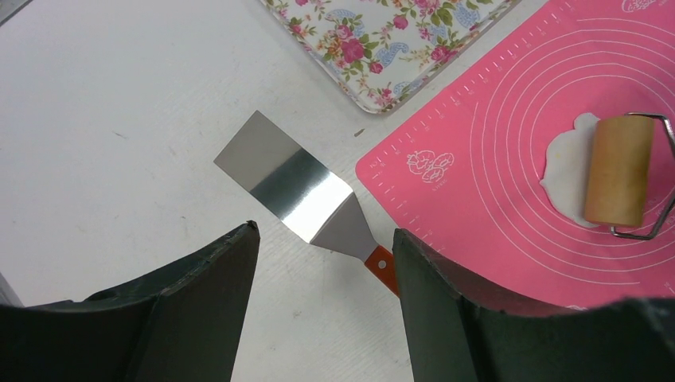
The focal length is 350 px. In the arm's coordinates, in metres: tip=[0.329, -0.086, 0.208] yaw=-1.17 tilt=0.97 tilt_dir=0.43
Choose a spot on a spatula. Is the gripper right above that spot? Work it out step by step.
Spatula: at (290, 185)
Where the gripper would land: (341, 228)
Offset right in the picture ≈ -0.053 m
Offset up in the picture ≈ 0.045 m
Picture right, in the arm's axes = (cos(yaw), sin(yaw)) = (cos(-1.17), sin(-1.17)) = (0.390, -0.921)
Picture up, in the arm's axes = (-sin(yaw), cos(yaw)) = (0.921, 0.390)
Move = offset right * picture right + offset up * picture up = -0.053 * (0.390, -0.921) + 0.045 * (0.921, 0.390) = (0.021, 0.066) m
New position = tip + move = (0.329, -0.086) + (0.021, 0.066) = (0.350, -0.020) m
Distance to move = sqrt(0.021^2 + 0.066^2) = 0.069 m
Lined up (within 0.02 m)? 0.069 >= 0.02, so no
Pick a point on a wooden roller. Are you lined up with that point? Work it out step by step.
Wooden roller: at (618, 169)
Where the gripper would land: (341, 228)
Offset right in the picture ≈ 0.248 m
Offset up in the picture ≈ 0.054 m
Picture right, in the arm's axes = (cos(yaw), sin(yaw)) = (cos(-1.17), sin(-1.17)) = (0.390, -0.921)
Picture up, in the arm's axes = (-sin(yaw), cos(yaw)) = (0.921, 0.390)
Move = offset right * picture right + offset up * picture up = 0.248 * (0.390, -0.921) + 0.054 * (0.921, 0.390) = (0.146, -0.207) m
New position = tip + move = (0.329, -0.086) + (0.146, -0.207) = (0.475, -0.293) m
Distance to move = sqrt(0.146^2 + (-0.207)^2) = 0.253 m
Lined up (within 0.02 m)? 0.253 >= 0.02, so no
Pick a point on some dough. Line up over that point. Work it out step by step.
Dough: at (567, 166)
Where the gripper would land: (341, 228)
Offset right in the picture ≈ 0.221 m
Offset up in the picture ≈ 0.062 m
Picture right, in the arm's axes = (cos(yaw), sin(yaw)) = (cos(-1.17), sin(-1.17)) = (0.390, -0.921)
Picture up, in the arm's axes = (-sin(yaw), cos(yaw)) = (0.921, 0.390)
Move = offset right * picture right + offset up * picture up = 0.221 * (0.390, -0.921) + 0.062 * (0.921, 0.390) = (0.143, -0.179) m
New position = tip + move = (0.329, -0.086) + (0.143, -0.179) = (0.472, -0.265) m
Distance to move = sqrt(0.143^2 + (-0.179)^2) = 0.229 m
Lined up before the move (within 0.02 m)? 0.229 >= 0.02, so no
